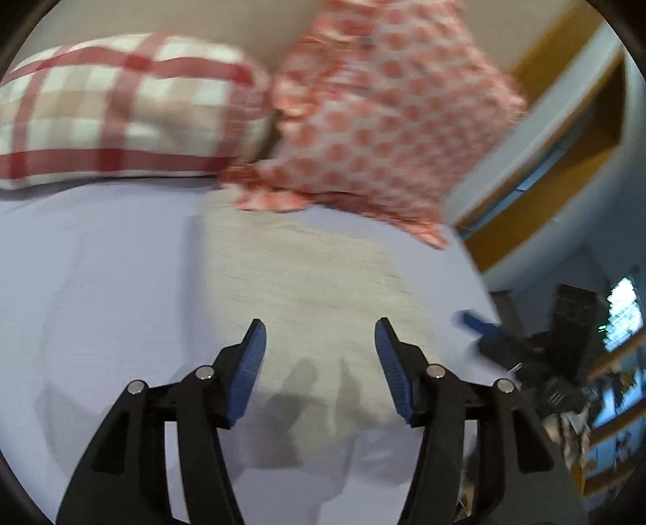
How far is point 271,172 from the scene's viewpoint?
302mm

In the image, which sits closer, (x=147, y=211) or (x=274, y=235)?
(x=147, y=211)

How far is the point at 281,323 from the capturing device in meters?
0.24

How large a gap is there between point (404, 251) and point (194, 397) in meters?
0.45

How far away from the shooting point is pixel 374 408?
0.24 metres

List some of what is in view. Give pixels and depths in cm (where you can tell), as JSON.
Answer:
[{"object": "orange polka-dot pillow", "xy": [384, 121], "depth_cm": 28.8}, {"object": "pale lavender bed sheet", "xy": [101, 303]}]

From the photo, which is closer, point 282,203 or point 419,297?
point 282,203

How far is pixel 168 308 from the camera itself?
18.2 centimetres

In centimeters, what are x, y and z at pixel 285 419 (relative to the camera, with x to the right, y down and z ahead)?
(-3.4, 13.5, 18.5)

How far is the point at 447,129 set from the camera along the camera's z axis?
329 millimetres

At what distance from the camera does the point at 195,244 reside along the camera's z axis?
226mm

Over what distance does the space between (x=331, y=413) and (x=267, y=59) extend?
405mm

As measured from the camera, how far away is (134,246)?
18.5 centimetres

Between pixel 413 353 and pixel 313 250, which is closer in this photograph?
pixel 413 353

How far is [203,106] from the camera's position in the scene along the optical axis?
0.19 meters

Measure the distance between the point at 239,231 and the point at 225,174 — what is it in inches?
3.08

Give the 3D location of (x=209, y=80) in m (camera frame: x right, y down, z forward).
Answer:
(-0.119, -0.194, 0.183)

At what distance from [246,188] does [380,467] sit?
14.56 inches
